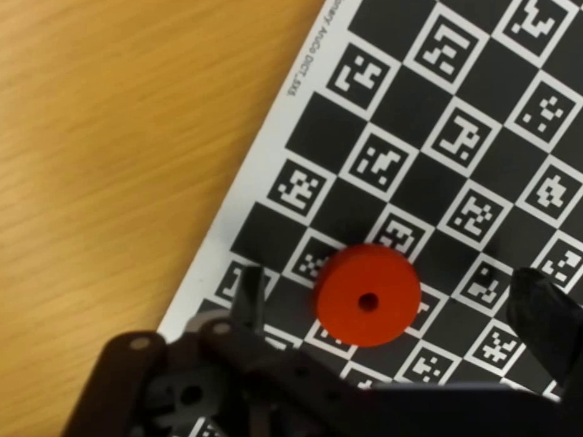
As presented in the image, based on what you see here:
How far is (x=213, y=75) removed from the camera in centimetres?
14.3

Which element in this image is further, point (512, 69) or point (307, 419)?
point (512, 69)

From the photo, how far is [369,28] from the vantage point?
0.447 ft

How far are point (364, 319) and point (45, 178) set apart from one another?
0.374ft

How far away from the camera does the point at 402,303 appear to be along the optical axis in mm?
155

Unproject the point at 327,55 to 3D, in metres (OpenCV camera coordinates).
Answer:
(0.011, -0.049, 0.138)

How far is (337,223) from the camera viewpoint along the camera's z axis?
0.15 m

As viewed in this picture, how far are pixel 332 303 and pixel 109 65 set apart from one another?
10.2 cm

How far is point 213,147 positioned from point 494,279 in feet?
0.36

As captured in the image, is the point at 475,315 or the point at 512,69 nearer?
the point at 512,69

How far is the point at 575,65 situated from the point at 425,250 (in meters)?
0.08

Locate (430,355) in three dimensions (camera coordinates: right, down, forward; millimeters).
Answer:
(53, 53, 174)

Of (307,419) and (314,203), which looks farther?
(314,203)

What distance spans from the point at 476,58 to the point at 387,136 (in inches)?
1.41

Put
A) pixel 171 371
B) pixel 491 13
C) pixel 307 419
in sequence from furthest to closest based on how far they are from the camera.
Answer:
pixel 491 13 > pixel 171 371 > pixel 307 419

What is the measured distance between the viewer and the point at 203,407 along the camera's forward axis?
115mm

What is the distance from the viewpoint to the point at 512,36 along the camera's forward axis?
139mm

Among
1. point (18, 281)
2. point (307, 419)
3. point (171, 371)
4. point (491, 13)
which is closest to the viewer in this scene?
point (307, 419)

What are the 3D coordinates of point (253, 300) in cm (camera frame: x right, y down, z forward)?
(-1.1, 2.3, 13.1)

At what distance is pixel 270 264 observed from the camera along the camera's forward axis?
0.519ft

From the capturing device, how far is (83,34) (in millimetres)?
135

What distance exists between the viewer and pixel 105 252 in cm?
15.8

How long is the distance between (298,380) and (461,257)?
9.6cm
